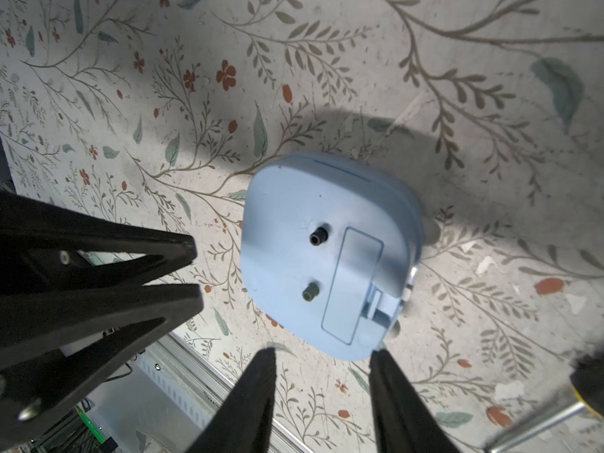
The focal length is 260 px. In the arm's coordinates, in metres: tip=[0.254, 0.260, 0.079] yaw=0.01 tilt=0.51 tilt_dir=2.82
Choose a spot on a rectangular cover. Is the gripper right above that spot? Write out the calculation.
Rectangular cover: pixel (352, 284)
Going straight down, the gripper lands at: (360, 308)
Offset right in the image ≈ -0.004 m
Offset up in the image ≈ 0.011 m
Image right, in the arm's axes = (cos(yaw), sin(yaw)) = (cos(0.01), sin(0.01)) = (1.000, 0.010)
Image up, in the arm's axes = (-sin(yaw), cos(yaw)) = (-0.010, 1.000)
Move = offset right × image right + offset up × image up = -0.004 × (1.000, 0.010) + 0.011 × (-0.010, 1.000) = (-0.004, 0.011) m
New position = tip + move = (0.254, 0.260) + (-0.004, 0.011) = (0.250, 0.271) m
Length of the move = √((-0.004)² + 0.011²) = 0.012 m
Lined up (within 0.02 m)? 0.012 < 0.02, so yes
